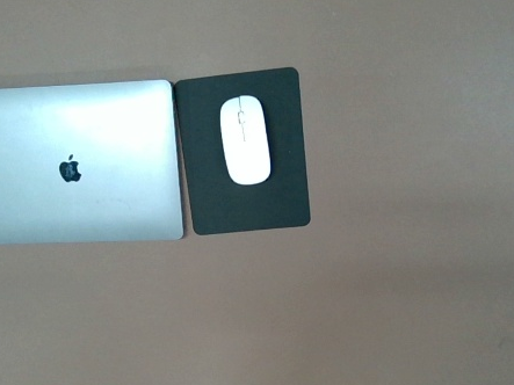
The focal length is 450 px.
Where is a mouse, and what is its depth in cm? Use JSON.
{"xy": [245, 139], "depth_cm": 58.6}
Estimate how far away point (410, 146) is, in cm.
58.9
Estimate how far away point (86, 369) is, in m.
0.687
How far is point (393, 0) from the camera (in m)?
0.550
